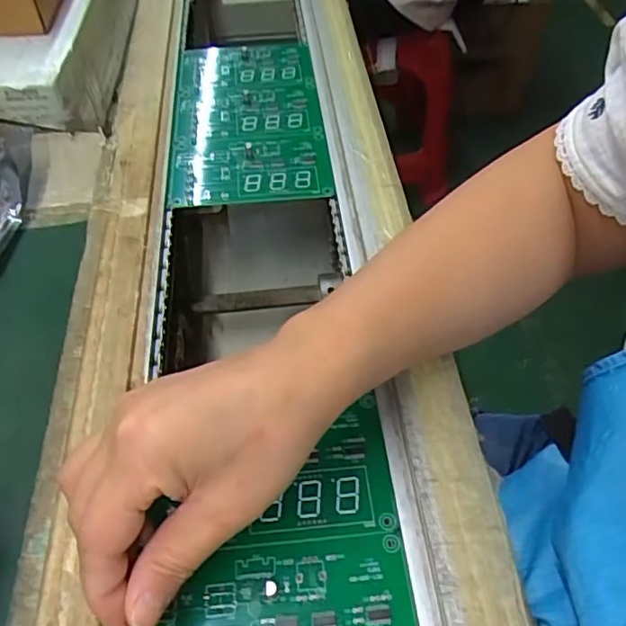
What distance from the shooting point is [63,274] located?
0.36 meters

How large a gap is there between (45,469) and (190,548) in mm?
105

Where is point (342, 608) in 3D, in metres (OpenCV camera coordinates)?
(0.013, 0.129, 0.248)

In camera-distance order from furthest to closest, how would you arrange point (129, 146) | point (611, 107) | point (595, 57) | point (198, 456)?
point (595, 57), point (129, 146), point (611, 107), point (198, 456)

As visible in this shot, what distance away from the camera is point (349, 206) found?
1.319 ft

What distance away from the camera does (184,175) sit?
1.429 feet

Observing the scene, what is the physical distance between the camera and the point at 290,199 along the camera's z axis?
42.8 cm

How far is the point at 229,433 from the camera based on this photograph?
21.0 cm

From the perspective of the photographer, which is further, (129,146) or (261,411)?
(129,146)

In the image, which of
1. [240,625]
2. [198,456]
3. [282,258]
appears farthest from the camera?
[282,258]

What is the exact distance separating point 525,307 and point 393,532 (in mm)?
143

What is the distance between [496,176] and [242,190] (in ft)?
0.62

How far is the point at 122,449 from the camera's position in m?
0.20

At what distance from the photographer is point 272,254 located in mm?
526

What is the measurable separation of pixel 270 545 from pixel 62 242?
0.798 ft

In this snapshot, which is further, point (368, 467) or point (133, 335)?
point (133, 335)

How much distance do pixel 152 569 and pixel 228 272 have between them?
1.067 ft

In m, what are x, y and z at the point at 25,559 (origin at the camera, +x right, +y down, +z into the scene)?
(-0.128, 0.110, 0.252)

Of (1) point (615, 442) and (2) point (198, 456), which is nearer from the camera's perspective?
(2) point (198, 456)

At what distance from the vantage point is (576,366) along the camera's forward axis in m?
1.07

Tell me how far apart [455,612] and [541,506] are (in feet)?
0.55

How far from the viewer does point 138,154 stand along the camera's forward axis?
446 millimetres

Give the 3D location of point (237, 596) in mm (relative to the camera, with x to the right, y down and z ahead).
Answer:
(-33, 126, 252)
